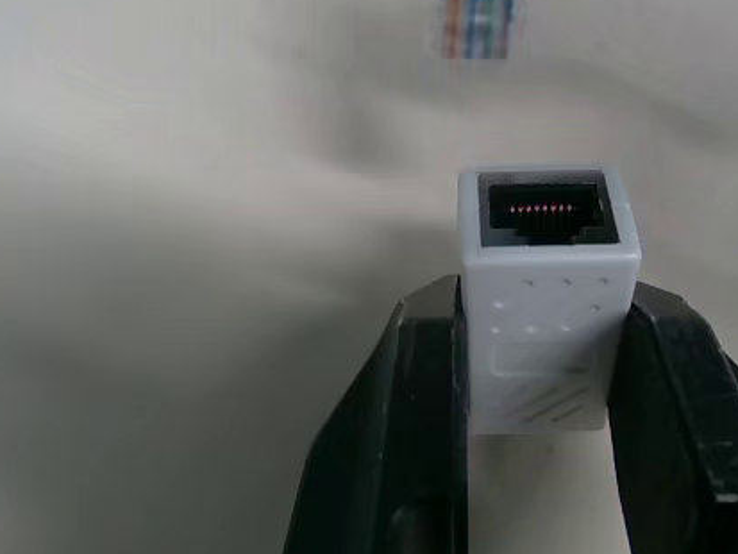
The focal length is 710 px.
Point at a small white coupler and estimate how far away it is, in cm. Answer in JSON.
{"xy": [547, 299], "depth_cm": 8.3}
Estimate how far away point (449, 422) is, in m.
0.066
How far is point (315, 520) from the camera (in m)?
0.062
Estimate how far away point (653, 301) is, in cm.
8.7
